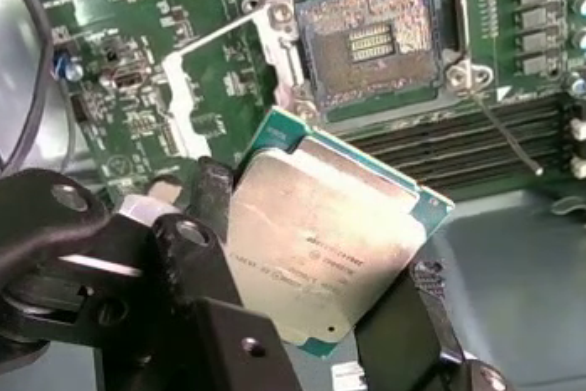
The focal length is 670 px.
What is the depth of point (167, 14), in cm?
29.1
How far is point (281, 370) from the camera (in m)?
0.087
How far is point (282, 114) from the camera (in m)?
0.134
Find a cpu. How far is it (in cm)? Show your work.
Location: (324, 255)
Opposite edges: (232, 194), (390, 283)
Span in pixels = sqrt((390 - 232)^2 + (283 - 194)^2) = 181 px
True span ≈ 4.2 cm
Depth = focal length * true span / span in pixels = 670 * 4.2 / 181 = 15.5 cm
